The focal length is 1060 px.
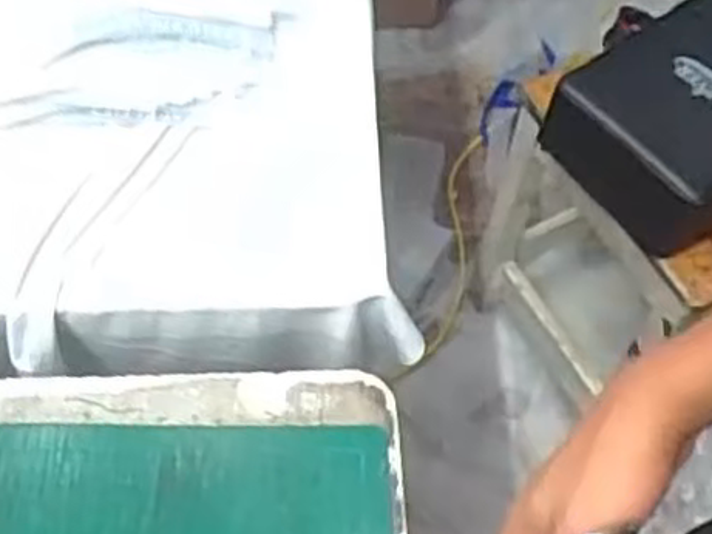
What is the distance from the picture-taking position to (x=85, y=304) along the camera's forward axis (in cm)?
64.7

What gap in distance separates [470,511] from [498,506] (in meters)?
0.038

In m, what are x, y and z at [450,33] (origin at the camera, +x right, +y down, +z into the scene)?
(0.162, -0.403, 1.811)

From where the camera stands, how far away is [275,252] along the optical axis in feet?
2.228

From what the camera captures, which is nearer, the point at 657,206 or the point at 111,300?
the point at 111,300

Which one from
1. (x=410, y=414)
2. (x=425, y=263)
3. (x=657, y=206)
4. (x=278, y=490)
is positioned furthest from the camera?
(x=425, y=263)

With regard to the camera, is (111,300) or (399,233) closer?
(111,300)

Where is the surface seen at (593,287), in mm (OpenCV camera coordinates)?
(350, 30, 1564)

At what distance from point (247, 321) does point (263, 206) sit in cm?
8.0

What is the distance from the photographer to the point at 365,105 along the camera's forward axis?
2.435 ft

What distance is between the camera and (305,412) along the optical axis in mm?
614

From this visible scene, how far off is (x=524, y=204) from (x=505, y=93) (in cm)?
42.2

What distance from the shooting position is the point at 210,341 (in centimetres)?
69.6

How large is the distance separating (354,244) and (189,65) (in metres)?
0.166

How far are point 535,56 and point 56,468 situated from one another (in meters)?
1.433

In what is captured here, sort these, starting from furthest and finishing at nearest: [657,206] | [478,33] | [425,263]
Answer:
[478,33] → [425,263] → [657,206]

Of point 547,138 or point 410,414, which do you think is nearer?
point 547,138

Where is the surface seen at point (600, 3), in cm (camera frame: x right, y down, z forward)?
(43.6, -47.1, 187.9)

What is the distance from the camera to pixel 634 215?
1.091 meters

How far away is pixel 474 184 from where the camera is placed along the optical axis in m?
1.702

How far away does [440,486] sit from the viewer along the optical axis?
135.6cm

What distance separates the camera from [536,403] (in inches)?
57.88
